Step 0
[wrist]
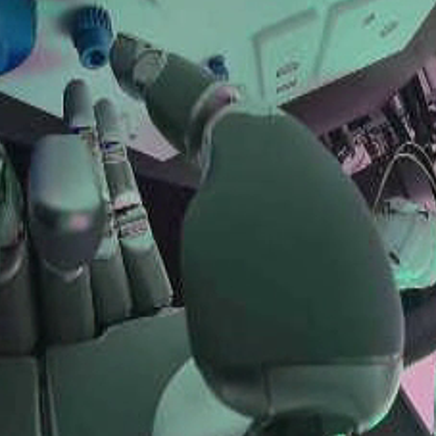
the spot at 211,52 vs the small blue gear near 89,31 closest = The small blue gear near 89,31.
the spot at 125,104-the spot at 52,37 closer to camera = The spot at 52,37.
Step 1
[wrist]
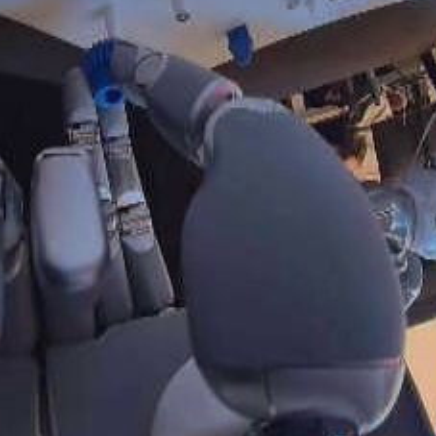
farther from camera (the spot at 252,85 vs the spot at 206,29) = The spot at 252,85.
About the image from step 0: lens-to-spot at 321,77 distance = 28.5 cm.
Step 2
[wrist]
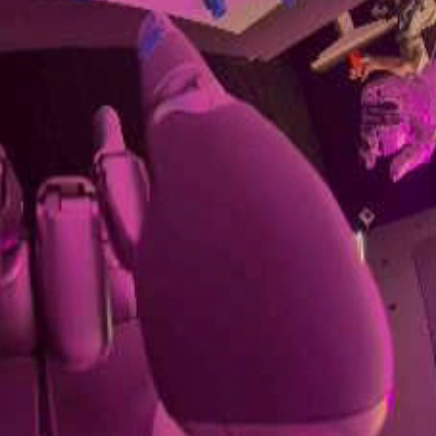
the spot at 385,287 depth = 187.8 cm.
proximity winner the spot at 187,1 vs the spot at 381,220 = The spot at 187,1.
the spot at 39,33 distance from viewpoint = 14.6 cm.
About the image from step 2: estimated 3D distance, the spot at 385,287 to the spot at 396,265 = 21.8 cm.
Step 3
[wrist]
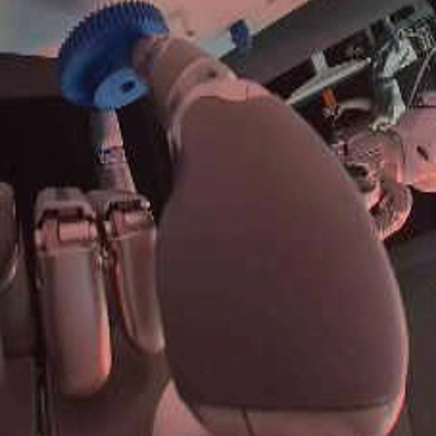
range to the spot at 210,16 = 20.3 cm.
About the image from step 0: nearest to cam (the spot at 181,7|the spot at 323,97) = The spot at 181,7.
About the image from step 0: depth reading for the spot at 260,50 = 18.6 cm.
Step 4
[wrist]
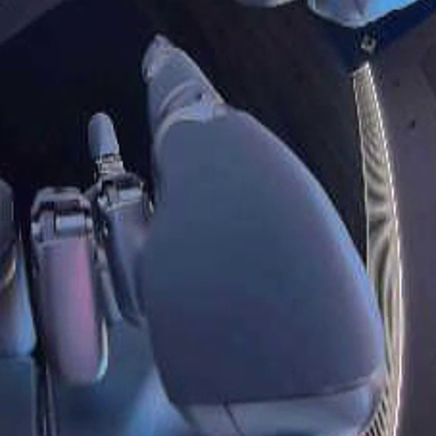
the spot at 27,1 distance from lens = 17.6 cm.
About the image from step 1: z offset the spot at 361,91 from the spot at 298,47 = 94.1 cm.
